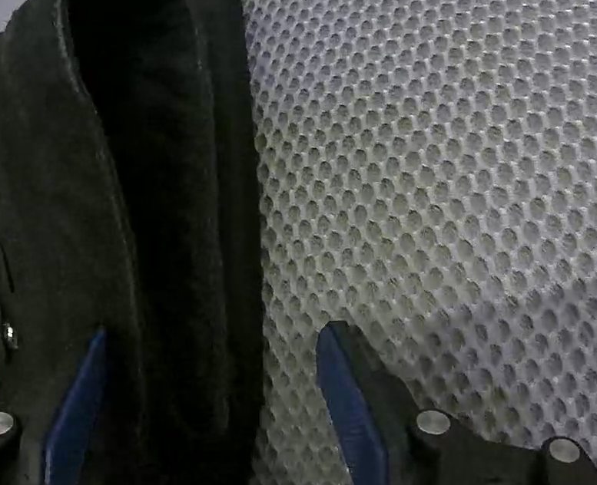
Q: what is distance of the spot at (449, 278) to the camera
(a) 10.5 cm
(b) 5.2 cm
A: a
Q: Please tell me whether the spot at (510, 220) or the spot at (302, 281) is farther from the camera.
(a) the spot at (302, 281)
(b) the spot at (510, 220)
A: a
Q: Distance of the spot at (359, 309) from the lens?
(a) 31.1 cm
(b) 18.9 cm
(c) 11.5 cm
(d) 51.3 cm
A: c
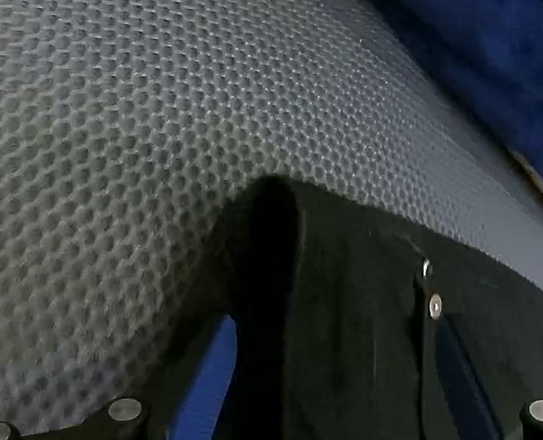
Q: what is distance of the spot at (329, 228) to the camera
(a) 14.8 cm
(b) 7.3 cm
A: a
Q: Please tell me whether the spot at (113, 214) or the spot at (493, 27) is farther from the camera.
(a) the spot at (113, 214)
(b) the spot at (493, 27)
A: b
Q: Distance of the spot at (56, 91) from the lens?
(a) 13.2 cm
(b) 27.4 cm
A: a
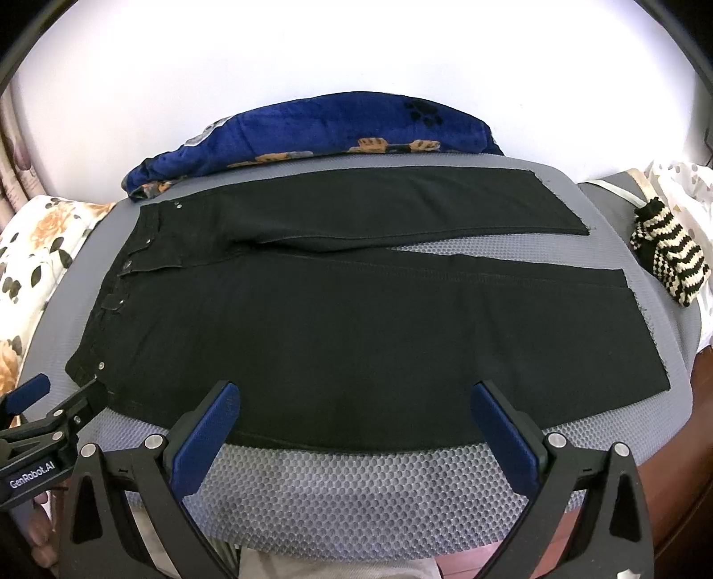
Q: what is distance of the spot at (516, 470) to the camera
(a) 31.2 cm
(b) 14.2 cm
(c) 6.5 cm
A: c
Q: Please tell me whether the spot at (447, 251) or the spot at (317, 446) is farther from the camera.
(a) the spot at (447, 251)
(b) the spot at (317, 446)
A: a
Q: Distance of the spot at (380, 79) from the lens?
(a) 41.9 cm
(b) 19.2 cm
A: a
